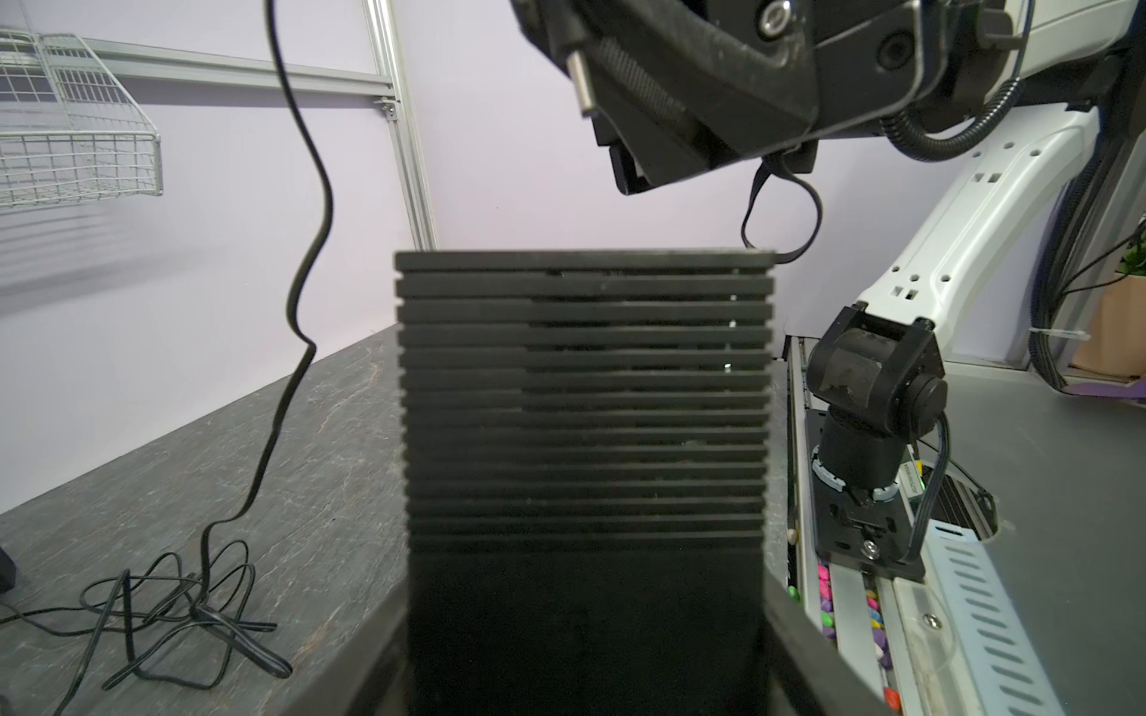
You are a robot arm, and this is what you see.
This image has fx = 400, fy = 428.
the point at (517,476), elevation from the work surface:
0.232 m.
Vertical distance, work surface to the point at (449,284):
0.261 m.
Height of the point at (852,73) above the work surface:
0.290 m.
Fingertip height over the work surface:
0.192 m.
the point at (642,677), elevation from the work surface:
0.199 m.
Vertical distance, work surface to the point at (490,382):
0.246 m.
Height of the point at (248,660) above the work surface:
0.000 m.
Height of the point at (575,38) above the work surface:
0.294 m.
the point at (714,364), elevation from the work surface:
0.246 m.
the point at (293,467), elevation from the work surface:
0.000 m.
